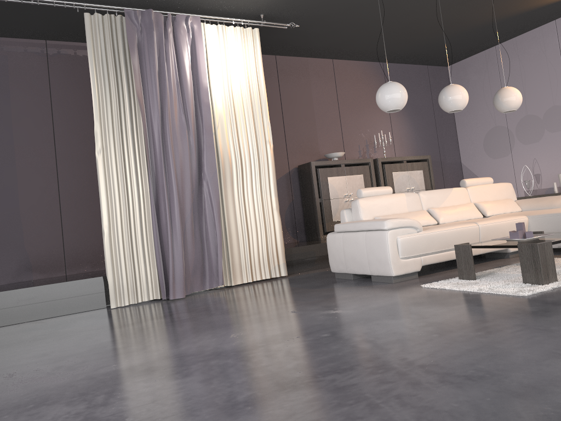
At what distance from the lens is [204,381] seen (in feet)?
6.64

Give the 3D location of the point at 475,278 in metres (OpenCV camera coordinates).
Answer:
(1.46, 0.69, 3.64)

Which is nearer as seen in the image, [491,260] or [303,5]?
[491,260]

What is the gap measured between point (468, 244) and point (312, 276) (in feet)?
6.09

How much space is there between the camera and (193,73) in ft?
16.6

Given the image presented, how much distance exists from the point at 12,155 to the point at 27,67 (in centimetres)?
102

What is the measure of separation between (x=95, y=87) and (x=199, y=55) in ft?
3.59

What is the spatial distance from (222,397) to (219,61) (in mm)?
4143

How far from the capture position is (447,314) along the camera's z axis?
2697mm

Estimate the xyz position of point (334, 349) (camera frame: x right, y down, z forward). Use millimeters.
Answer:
(253, 764, 2276)

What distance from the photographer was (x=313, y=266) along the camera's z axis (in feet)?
18.8

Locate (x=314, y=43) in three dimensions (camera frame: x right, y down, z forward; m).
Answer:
(0.47, -1.98, 6.70)

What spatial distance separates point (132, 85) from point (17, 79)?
1566 millimetres

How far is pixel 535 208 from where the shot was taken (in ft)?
17.9

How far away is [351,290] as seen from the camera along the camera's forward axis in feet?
12.9

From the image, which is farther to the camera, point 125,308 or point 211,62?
point 211,62

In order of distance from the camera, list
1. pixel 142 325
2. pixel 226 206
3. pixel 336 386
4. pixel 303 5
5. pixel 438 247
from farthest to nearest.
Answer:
pixel 303 5
pixel 226 206
pixel 438 247
pixel 142 325
pixel 336 386

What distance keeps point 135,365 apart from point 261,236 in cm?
295

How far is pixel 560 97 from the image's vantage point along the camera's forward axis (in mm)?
6923

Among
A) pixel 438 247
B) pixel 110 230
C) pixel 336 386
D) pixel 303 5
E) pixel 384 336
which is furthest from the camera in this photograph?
pixel 303 5

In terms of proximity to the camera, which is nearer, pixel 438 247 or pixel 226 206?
pixel 438 247

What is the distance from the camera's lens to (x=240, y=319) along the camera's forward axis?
3256 millimetres

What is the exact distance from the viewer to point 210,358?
2379 mm
